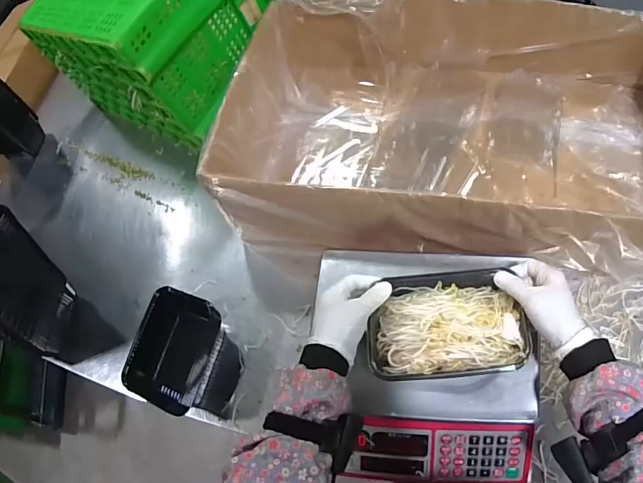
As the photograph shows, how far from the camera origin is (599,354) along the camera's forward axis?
0.412 metres

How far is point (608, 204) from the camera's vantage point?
2.105ft

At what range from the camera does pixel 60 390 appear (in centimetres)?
155.1

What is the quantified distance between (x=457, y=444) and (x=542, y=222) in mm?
299

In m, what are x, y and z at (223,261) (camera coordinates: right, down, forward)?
(-0.175, 0.036, 0.809)

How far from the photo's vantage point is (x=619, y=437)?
0.336m

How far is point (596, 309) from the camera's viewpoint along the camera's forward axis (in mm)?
598

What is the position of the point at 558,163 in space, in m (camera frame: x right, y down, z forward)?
(0.400, -0.134, 0.705)

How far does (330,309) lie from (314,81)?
56.8 centimetres

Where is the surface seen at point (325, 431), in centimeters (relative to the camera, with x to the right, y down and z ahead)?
(-0.1, 19.0, 43.9)

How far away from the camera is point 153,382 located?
0.695 m

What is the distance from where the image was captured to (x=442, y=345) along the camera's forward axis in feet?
1.602

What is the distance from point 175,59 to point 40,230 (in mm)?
567

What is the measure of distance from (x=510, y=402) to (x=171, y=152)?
0.808 meters

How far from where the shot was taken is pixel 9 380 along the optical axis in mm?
1307

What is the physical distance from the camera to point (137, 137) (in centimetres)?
101.6
